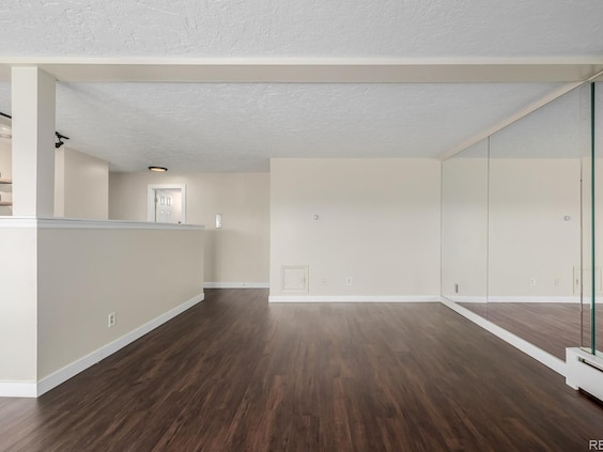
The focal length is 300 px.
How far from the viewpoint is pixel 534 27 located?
1775mm

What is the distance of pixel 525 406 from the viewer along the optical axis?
1.97 metres

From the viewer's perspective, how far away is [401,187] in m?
5.15

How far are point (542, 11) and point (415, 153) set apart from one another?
3.16 meters

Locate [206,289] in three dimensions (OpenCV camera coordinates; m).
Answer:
(-2.03, 1.37, 6.56)

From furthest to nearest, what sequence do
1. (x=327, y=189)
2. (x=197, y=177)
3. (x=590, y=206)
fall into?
(x=197, y=177)
(x=327, y=189)
(x=590, y=206)

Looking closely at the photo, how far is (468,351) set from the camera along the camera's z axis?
2.96m

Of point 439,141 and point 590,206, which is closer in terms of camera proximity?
point 590,206

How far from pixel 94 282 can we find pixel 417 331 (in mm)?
3499

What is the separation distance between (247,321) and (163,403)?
2.00 metres

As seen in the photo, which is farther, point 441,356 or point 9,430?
point 441,356

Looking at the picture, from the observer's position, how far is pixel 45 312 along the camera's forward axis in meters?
2.35

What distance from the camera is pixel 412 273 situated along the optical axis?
510 cm

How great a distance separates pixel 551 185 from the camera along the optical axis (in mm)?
2804

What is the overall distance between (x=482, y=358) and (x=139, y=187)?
704 centimetres

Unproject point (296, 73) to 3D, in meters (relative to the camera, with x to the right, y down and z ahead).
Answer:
(-0.03, -1.19, 2.31)

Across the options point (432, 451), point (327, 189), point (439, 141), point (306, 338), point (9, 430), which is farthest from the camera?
point (327, 189)

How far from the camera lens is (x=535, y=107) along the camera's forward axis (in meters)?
2.84

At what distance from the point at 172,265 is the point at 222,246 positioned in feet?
7.65

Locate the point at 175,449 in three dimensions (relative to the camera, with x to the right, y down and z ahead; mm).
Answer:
(-684, 1228, 1665)

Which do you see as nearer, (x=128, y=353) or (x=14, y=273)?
(x=14, y=273)

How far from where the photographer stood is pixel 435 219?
16.8 ft

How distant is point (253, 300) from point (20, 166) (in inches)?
147
